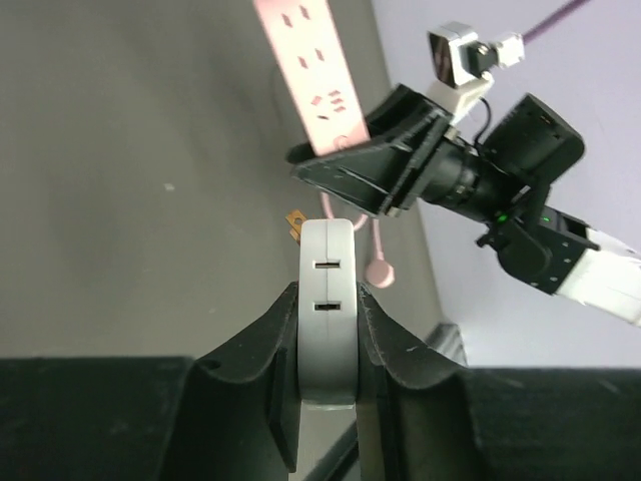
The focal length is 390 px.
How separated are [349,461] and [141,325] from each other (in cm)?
30.8

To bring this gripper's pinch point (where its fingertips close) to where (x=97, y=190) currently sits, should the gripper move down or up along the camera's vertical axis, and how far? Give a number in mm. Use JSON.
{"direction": "up", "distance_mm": 54}

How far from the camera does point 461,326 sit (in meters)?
0.808

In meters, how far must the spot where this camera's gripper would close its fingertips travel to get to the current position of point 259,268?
0.242

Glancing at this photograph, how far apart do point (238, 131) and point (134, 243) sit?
0.159m

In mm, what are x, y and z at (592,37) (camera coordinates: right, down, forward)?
(409, -312, 593)

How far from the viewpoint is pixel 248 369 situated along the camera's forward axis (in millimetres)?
71

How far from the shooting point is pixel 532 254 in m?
0.338

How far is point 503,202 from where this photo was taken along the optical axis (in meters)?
0.364

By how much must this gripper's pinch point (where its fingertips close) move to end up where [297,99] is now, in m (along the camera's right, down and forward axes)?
(-0.021, -0.122, 0.135)

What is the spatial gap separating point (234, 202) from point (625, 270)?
13.61 inches

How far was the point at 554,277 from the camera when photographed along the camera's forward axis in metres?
0.344

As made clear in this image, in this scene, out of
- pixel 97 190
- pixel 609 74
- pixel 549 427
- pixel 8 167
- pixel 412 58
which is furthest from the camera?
pixel 412 58

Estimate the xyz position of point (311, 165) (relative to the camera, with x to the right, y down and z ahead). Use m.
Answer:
(-0.011, -0.059, 0.307)

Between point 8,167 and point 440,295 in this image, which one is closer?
point 8,167

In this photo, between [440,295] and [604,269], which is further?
[440,295]

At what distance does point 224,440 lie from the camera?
55 mm

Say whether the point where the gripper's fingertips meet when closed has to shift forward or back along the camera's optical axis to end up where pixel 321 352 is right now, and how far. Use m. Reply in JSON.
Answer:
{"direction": "back", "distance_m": 0.041}

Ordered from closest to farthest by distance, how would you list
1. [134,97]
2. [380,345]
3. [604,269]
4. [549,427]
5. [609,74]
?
[549,427], [380,345], [134,97], [604,269], [609,74]

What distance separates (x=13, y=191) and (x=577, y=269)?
16.51 inches

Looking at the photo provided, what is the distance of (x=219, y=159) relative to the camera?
0.360m

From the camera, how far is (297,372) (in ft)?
0.352

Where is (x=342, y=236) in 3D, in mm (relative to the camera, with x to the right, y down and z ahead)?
(5, -1, 128)

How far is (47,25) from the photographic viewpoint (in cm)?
25.6

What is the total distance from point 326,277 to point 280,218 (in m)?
0.305

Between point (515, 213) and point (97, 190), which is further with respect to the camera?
point (515, 213)

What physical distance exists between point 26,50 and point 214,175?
0.501 ft
